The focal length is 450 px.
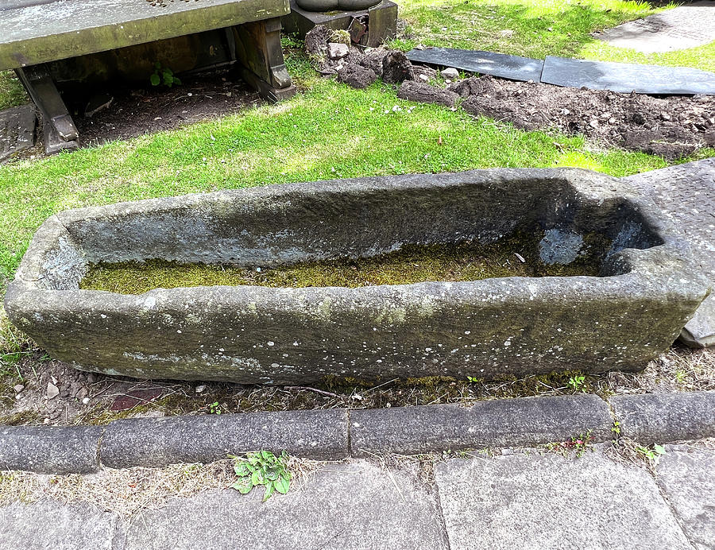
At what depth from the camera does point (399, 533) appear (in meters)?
1.81

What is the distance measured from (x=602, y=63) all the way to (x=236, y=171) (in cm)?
438

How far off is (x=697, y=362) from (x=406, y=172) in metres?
2.31

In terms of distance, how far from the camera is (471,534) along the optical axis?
70.7 inches

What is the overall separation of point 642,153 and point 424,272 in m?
2.44

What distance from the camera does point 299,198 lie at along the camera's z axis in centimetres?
247

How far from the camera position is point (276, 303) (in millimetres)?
1801

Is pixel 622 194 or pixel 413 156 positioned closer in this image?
pixel 622 194

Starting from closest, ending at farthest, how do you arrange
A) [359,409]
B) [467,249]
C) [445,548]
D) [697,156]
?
[445,548] → [359,409] → [467,249] → [697,156]

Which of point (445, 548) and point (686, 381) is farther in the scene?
point (686, 381)

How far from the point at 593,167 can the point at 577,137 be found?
17.3 inches

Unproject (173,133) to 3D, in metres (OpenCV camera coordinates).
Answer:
(-1.85, -1.42, 4.48)

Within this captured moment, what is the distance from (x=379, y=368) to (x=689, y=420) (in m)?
1.41

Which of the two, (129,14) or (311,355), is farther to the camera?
(129,14)

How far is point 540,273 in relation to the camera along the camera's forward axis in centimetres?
264

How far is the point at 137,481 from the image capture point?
1984mm

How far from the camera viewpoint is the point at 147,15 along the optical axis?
397 cm

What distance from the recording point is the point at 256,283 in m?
2.66

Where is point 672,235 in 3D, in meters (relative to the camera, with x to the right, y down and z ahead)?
(1.42, -0.18, 2.01)

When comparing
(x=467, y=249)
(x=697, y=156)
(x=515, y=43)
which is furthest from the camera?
(x=515, y=43)

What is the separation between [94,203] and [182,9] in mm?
1980

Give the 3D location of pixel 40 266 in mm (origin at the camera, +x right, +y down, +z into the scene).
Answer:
(-1481, -39, 2088)

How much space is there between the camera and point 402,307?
179cm
